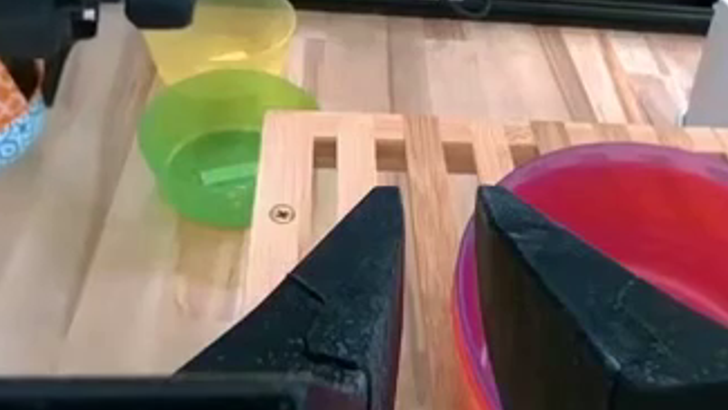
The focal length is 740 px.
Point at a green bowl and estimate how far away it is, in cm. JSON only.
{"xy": [200, 128], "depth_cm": 52.0}
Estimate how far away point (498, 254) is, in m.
0.092
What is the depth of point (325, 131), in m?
0.294
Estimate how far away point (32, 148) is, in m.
0.507
